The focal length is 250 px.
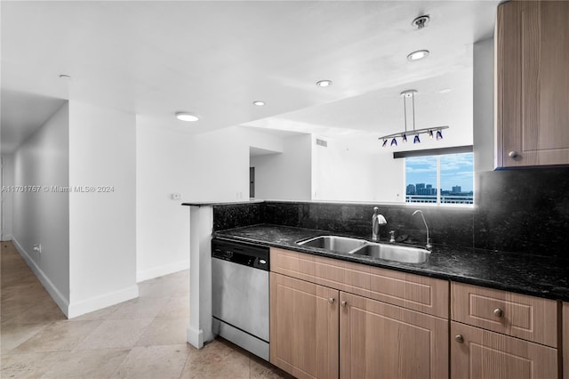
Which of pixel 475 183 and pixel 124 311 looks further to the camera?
pixel 124 311

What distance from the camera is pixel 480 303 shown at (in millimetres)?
1075

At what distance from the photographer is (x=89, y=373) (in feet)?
5.99

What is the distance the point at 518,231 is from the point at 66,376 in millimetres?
3135

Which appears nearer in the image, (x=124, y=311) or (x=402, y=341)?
(x=402, y=341)

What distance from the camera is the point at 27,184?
14.6ft

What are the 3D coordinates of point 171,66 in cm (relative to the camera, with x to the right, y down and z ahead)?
(-85, -92, 190)

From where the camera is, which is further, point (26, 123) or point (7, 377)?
point (26, 123)

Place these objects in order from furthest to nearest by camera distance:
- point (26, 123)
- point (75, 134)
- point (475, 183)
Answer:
point (26, 123) > point (75, 134) > point (475, 183)

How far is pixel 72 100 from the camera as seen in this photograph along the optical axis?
260 centimetres

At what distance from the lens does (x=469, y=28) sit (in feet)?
4.81

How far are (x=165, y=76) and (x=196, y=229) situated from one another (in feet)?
4.18

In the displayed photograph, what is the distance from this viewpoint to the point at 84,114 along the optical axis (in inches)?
106

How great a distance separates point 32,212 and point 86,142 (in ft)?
8.45

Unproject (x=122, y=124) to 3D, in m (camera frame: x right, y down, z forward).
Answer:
(-1.91, -0.76, 2.99)

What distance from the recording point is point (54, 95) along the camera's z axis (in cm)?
245

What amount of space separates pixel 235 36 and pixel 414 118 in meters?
3.79

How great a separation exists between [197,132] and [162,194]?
111 cm

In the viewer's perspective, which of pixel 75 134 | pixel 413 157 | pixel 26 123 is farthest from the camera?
pixel 413 157

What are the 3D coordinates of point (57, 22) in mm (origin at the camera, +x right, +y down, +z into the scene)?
(-1251, -918, 1396)

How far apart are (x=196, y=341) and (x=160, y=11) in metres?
2.32

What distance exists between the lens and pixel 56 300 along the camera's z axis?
2.92 meters

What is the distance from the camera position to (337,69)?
6.48 ft
